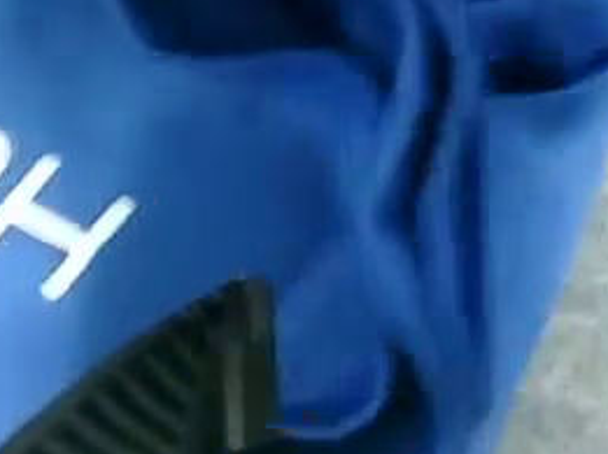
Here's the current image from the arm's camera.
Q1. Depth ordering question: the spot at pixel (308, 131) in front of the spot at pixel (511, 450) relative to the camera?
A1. yes

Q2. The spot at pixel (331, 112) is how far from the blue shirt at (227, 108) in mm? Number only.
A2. 16

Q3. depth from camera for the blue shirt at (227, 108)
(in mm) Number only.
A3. 150

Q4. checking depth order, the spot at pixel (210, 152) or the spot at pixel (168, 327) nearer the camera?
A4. spot at pixel (168, 327)

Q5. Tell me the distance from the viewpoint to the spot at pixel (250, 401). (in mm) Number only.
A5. 121

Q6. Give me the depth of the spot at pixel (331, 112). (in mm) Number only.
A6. 145

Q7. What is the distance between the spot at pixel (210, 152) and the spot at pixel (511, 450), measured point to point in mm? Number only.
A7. 80

